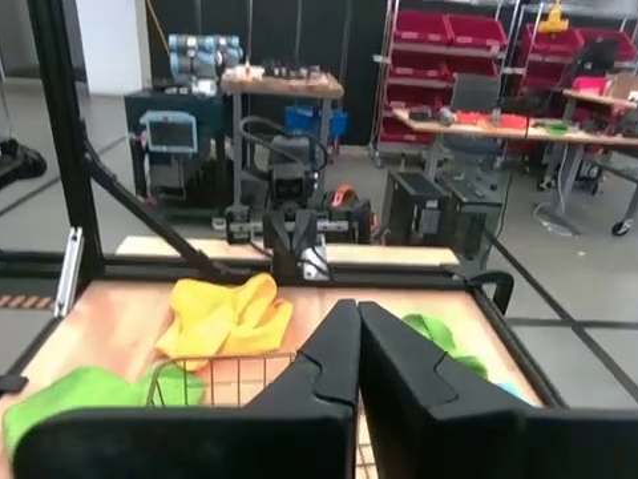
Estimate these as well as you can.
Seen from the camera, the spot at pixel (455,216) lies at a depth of 233 cm.
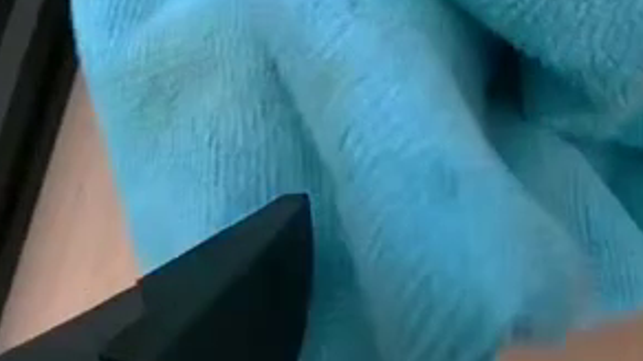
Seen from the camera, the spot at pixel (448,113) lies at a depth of 9 cm.
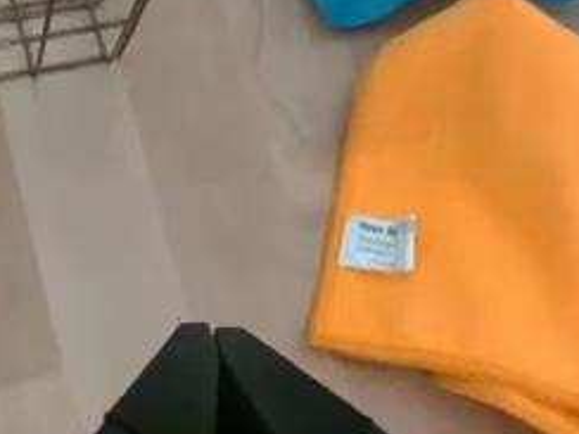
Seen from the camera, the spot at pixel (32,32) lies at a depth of 28 cm.
